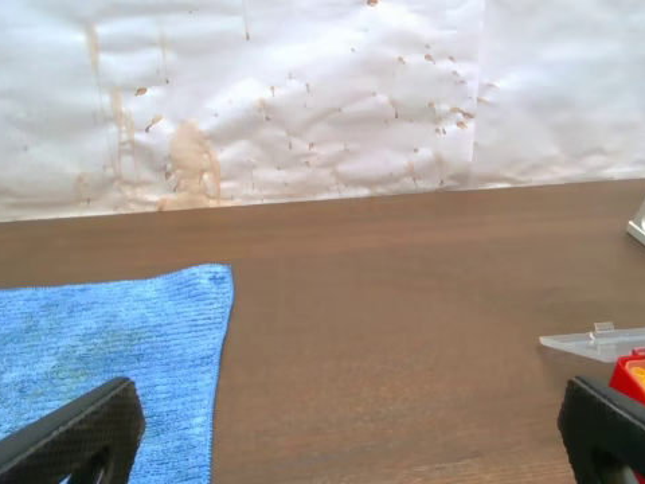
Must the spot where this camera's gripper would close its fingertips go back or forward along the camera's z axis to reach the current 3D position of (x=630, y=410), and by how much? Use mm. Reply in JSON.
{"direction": "back", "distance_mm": 24}

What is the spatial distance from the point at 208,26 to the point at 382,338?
41.7cm

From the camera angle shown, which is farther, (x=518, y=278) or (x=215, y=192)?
(x=215, y=192)

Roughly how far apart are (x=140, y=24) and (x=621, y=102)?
2.117 ft

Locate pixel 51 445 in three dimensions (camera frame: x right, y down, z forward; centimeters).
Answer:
(-4.6, 3.5, 7.5)

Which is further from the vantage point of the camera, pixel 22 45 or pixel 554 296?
pixel 22 45

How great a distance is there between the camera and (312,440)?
11.13 inches

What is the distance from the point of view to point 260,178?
607 mm

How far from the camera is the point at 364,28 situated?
21.07 inches

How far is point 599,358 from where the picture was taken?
32.7cm

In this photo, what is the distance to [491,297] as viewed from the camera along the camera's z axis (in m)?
0.405

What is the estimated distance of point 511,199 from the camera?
59.9 cm

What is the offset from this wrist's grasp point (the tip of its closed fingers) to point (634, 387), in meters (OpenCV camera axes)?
(0.173, 0.047, 0.142)

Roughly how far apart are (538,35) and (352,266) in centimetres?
39.4

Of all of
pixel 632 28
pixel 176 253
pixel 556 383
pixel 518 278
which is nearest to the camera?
pixel 556 383

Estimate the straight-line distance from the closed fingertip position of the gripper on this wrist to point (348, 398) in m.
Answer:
0.229

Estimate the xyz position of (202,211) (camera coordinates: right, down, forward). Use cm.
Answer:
(-16.4, -4.1, 60.5)

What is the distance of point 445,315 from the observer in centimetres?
38.6

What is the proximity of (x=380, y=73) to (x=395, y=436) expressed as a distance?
1.448ft

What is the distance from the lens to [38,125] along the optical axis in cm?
55.9

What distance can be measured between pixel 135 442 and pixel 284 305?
31.0 cm

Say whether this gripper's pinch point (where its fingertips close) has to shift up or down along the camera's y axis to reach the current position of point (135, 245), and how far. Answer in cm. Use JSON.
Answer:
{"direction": "up", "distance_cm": 3.2}

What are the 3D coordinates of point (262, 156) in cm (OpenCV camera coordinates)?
(-8.0, -11.5, 59.4)

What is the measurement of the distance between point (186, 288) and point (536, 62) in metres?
0.523

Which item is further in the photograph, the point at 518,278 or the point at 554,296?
the point at 518,278

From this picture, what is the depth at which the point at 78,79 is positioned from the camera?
54.0 centimetres

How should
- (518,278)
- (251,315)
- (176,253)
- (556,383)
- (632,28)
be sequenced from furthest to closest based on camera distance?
(632,28)
(176,253)
(518,278)
(251,315)
(556,383)
